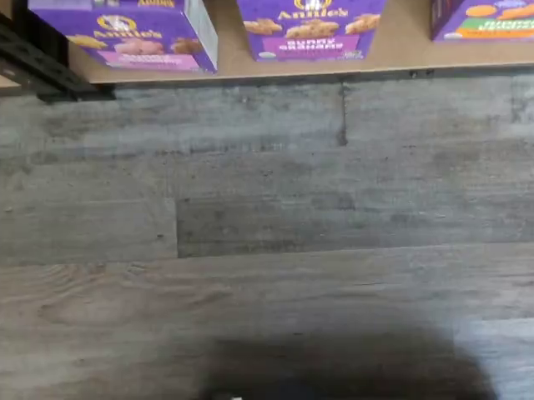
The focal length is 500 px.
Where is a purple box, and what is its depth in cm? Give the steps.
Location: (286, 29)
Edges: (246, 30), (375, 30)
Span in the image = 375 - 246 = 129 px
Physical span ≈ 13.5 cm
Depth = focal length * physical span / span in the image = 500 * 13.5 / 129 = 52.3 cm
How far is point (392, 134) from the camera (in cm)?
68.9
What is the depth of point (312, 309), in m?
0.681
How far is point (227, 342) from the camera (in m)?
0.687
